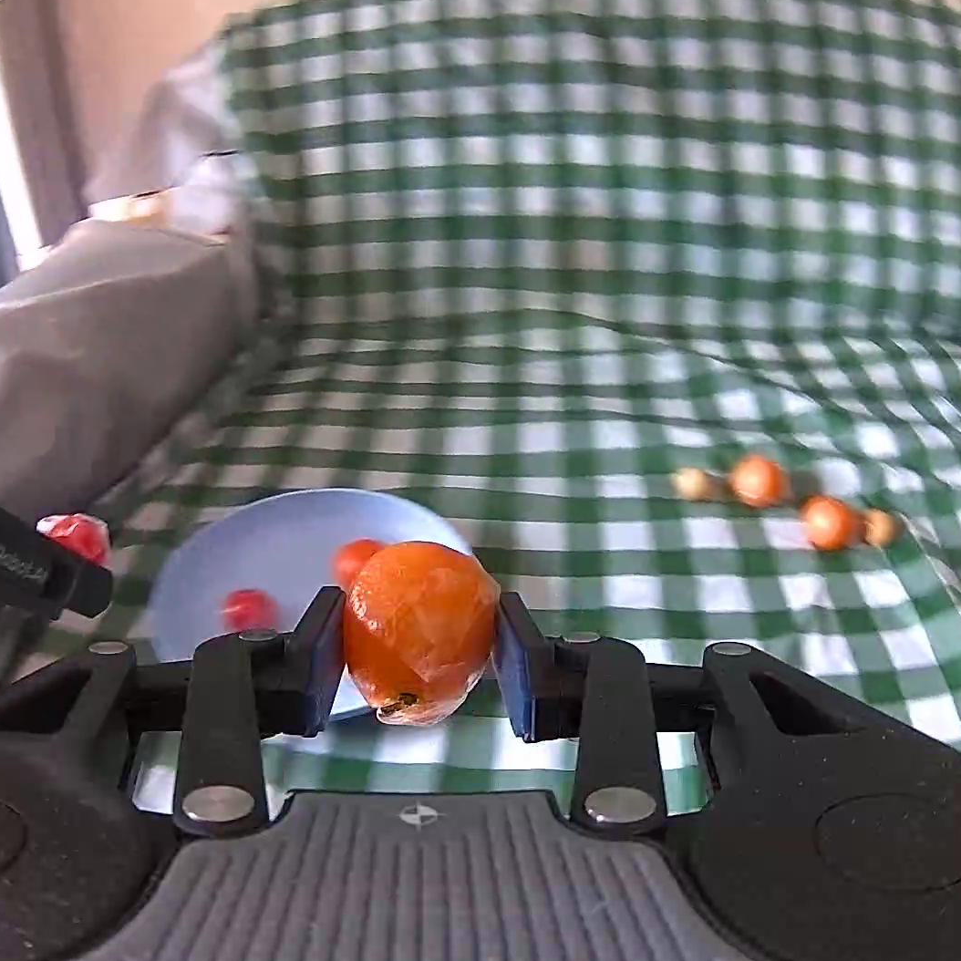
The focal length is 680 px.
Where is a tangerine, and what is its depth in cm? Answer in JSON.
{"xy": [420, 634], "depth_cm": 12.3}
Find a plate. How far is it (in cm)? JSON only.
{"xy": [211, 565], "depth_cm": 43.4}
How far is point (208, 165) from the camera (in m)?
0.758
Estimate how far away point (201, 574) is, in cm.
42.4
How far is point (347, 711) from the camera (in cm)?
32.7
